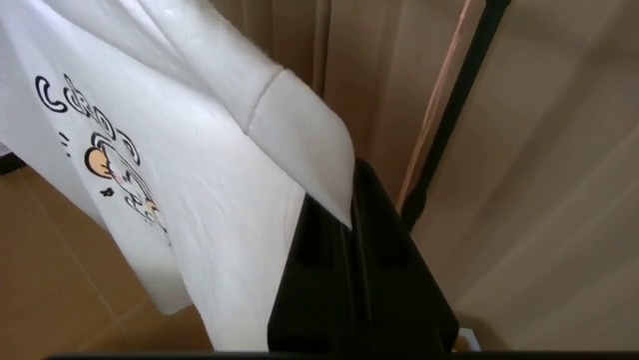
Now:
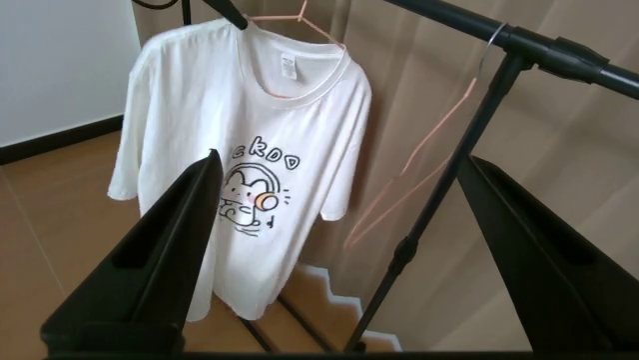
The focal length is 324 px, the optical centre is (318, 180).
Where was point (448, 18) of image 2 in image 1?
out of view
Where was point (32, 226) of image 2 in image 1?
[53, 225]
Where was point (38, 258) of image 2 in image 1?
[63, 254]
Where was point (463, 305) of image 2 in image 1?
[484, 261]
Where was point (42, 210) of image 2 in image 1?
[61, 209]
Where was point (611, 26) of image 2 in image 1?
out of view
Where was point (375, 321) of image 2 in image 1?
hidden
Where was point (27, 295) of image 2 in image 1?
[57, 289]
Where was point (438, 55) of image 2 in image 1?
out of view
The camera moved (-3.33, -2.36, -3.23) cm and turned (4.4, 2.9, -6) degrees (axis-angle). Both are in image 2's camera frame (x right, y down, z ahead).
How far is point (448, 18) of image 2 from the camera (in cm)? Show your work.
Match in image 1: out of view, so can't triangulate
Estimated depth ≈ 40.4 cm
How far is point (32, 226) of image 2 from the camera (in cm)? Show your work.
Match in image 1: (53, 225)
Lens distortion: too large to triangulate
Estimated depth ≈ 136.0 cm
